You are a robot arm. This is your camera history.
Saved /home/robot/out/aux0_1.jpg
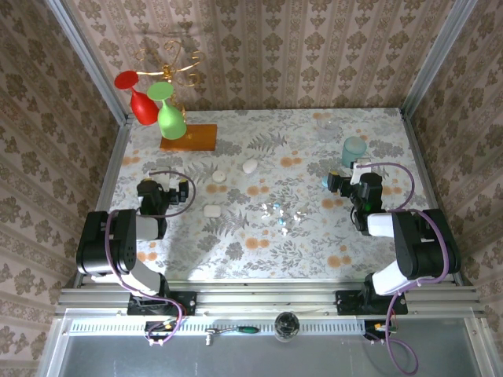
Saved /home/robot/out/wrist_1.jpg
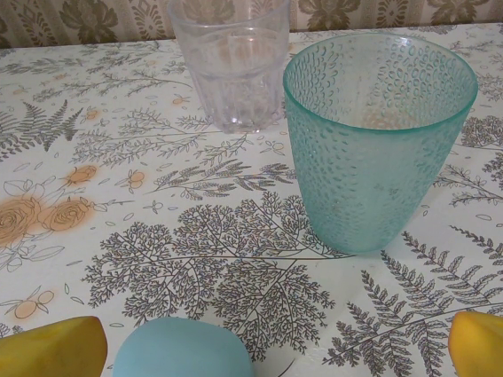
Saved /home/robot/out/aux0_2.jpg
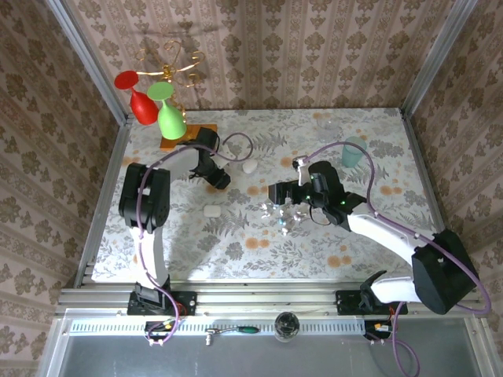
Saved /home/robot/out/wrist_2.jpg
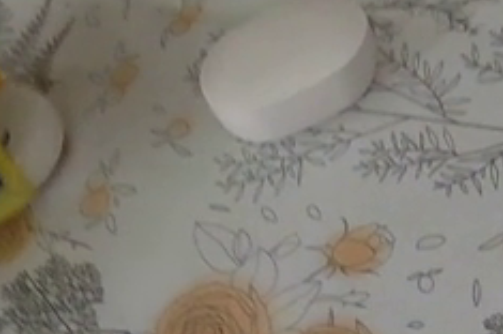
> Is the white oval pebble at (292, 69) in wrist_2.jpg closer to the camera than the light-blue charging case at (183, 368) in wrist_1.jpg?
no
